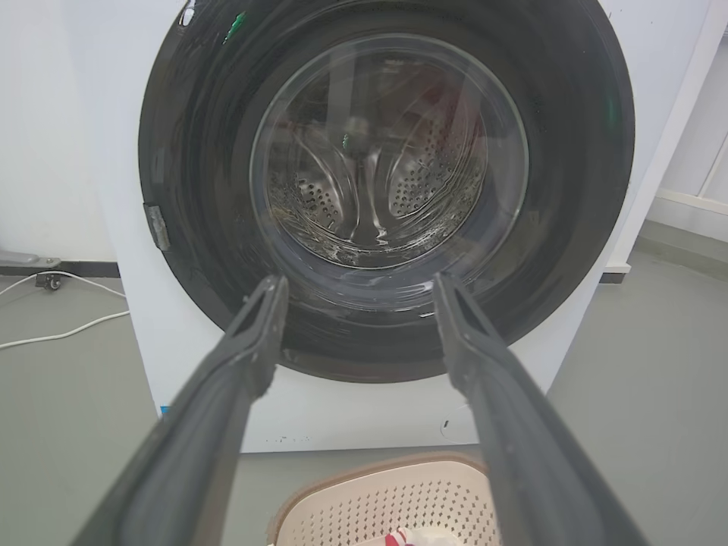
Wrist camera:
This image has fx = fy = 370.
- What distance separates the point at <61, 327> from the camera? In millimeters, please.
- 890 millimeters.
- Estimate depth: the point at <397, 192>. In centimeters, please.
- 47 centimeters.
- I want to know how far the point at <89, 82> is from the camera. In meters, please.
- 0.33 meters.
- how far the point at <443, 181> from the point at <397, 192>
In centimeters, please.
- 6 centimeters.
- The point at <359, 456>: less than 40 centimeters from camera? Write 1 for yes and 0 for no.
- 0
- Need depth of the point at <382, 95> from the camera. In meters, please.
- 0.39 meters.
